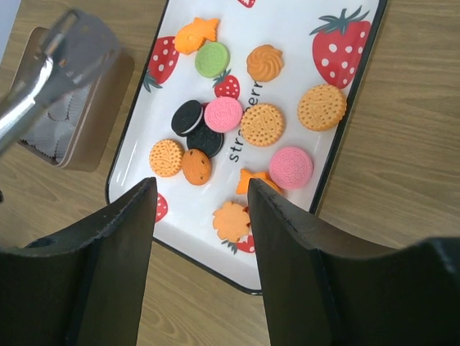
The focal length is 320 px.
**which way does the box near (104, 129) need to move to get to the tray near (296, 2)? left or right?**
Right

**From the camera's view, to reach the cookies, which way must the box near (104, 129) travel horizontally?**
Right

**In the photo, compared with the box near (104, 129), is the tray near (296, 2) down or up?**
Up

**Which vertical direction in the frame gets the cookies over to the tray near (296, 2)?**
Up

